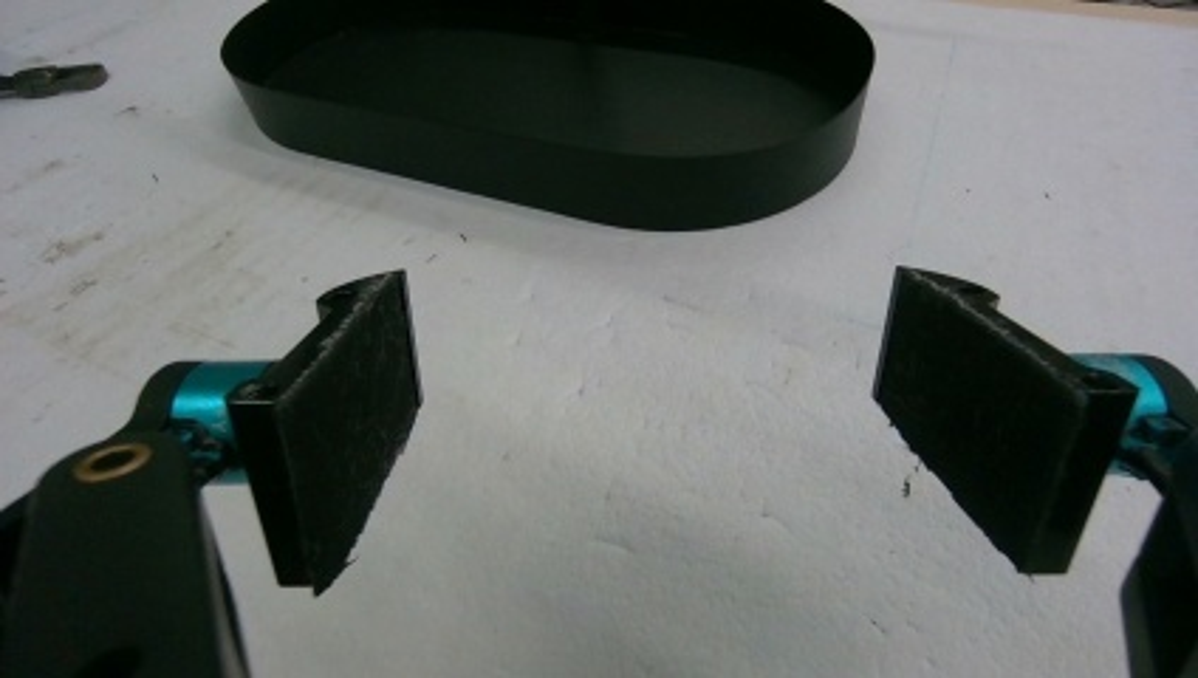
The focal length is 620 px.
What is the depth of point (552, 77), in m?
0.296
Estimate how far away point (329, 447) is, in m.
0.079
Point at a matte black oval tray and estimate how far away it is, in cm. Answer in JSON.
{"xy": [594, 185], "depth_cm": 20.8}
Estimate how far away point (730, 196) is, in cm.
20.3
